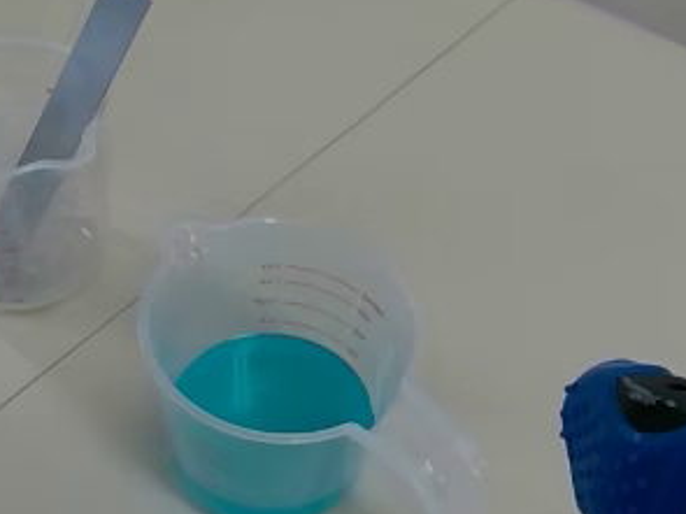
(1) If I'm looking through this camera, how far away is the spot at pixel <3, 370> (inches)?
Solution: 14.7 inches
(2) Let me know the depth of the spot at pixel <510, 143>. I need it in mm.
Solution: 509 millimetres
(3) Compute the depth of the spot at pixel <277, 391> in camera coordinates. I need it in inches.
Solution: 13.8 inches
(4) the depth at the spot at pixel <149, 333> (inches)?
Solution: 12.1 inches
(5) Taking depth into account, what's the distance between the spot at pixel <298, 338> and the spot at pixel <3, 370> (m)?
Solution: 0.129 metres
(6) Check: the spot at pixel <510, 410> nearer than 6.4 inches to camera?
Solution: no
